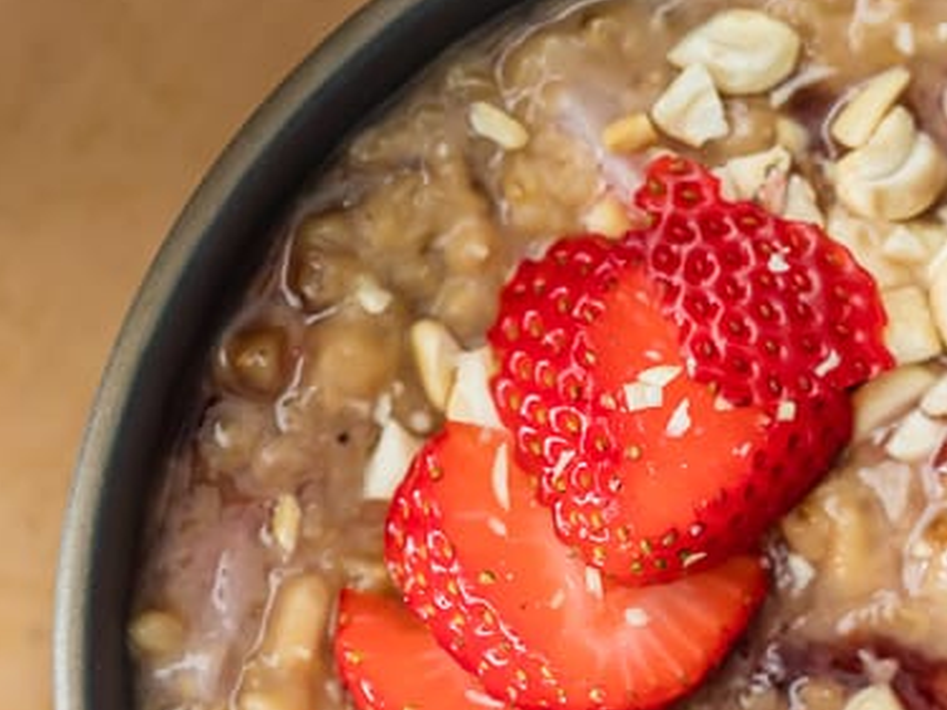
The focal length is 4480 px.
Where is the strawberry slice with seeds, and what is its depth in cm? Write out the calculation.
Position in the image: (546, 589)
Endpoints: (390, 506), (708, 673)
Apparent span = sqrt((708 - 390)^2 + (673 - 506)^2) = 359 px
True span ≈ 3.5 cm
Depth = focal length * true span / apparent span = 4480 * 3.5 / 359 = 43.7 cm
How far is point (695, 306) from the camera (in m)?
0.429
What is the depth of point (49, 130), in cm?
47.2
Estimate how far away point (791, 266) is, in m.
0.435
